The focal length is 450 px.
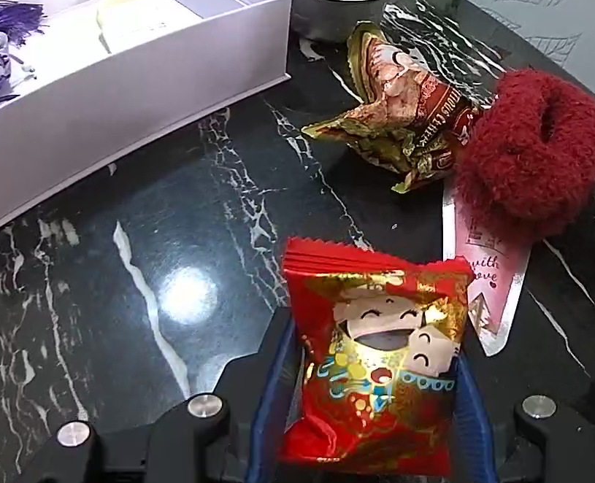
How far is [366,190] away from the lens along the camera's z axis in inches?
8.54

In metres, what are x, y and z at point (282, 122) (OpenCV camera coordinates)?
(-0.009, -0.066, 0.245)

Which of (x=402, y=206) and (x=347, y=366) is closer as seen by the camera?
(x=347, y=366)

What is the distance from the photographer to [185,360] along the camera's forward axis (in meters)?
0.16

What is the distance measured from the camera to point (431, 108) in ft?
0.62

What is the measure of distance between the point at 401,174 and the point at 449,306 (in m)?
0.13

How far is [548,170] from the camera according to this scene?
15.6cm

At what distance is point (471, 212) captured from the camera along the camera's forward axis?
19.5cm

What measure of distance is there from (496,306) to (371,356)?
10.1 centimetres

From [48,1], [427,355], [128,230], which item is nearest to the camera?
[427,355]

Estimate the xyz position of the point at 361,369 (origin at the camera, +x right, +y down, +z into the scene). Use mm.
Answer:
(14, 29, 98)

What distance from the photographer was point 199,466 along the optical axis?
0.223 ft

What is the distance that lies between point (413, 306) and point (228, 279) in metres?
0.10

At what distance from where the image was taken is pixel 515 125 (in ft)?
0.53

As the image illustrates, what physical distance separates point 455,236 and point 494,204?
3.0 centimetres

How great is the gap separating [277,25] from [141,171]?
11.0cm

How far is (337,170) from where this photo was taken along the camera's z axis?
0.23 meters

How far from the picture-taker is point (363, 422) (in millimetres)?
93

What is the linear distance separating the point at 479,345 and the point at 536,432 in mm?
32

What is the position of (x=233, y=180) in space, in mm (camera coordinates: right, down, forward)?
(-32, -29, 217)

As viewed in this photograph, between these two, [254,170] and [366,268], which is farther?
[254,170]

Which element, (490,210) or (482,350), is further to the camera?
(490,210)

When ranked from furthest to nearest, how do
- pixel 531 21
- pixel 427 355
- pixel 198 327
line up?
1. pixel 531 21
2. pixel 198 327
3. pixel 427 355
